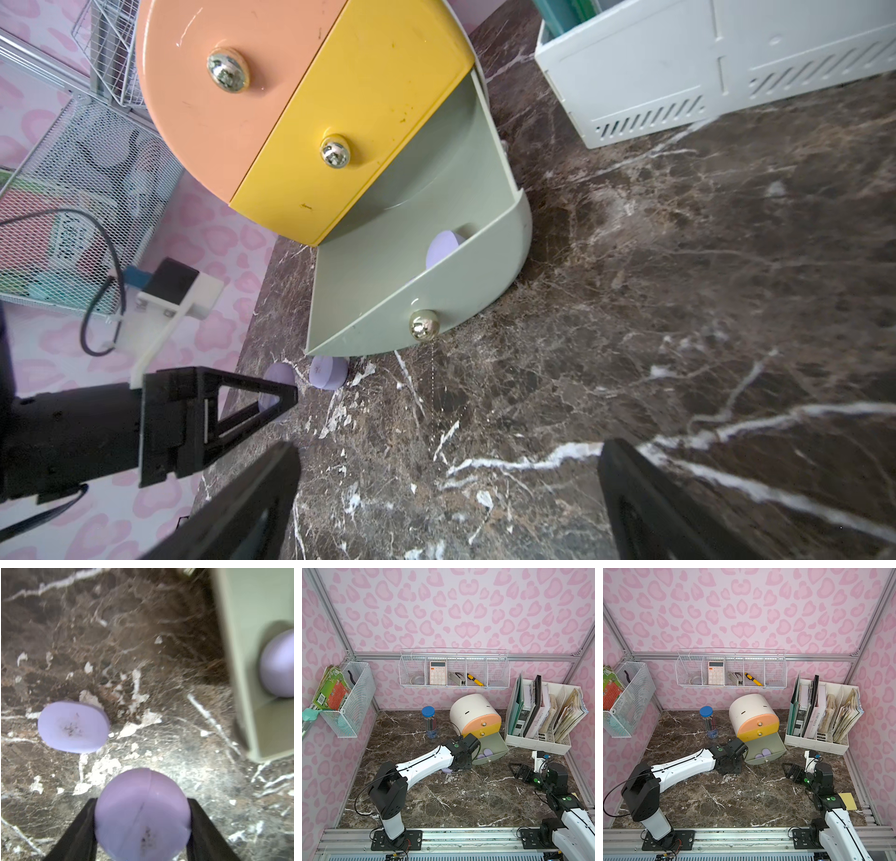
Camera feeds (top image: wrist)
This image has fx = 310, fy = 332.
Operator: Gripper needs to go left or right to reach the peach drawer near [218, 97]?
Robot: Left.
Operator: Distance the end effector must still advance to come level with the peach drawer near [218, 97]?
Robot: 171 mm.
